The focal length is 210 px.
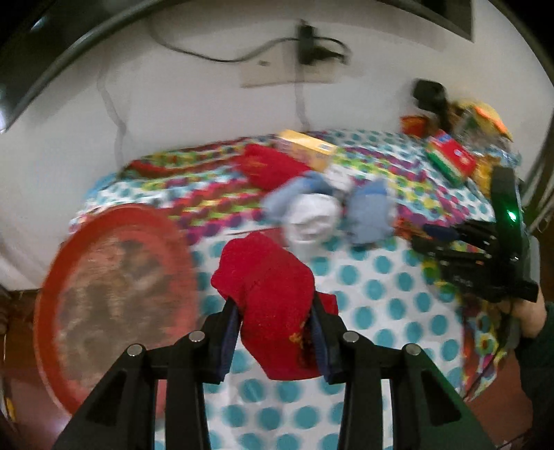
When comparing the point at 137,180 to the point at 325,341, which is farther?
the point at 137,180

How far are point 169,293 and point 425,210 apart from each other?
372 millimetres

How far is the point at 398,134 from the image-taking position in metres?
0.396

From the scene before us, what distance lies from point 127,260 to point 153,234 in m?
0.056

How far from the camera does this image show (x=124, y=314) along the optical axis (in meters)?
0.207

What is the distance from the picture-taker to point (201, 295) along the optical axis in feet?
0.722

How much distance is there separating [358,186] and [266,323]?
272 mm

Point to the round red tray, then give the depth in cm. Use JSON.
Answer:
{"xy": [114, 304], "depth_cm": 21.4}

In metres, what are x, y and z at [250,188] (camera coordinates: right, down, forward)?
(-0.034, -0.076, 0.312)

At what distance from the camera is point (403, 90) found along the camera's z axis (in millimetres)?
313

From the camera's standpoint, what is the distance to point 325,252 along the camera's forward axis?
0.786 feet

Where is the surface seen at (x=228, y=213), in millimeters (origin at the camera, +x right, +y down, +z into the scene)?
(-62, -35, 286)

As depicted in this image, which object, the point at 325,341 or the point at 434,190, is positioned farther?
the point at 434,190

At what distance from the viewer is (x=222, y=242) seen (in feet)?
0.853

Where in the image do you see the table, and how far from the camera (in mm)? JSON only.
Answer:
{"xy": [377, 294], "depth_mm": 204}

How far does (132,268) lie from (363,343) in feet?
0.949

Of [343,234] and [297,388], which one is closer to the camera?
[297,388]

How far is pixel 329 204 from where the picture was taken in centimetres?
18.6

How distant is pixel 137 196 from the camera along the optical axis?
320 mm
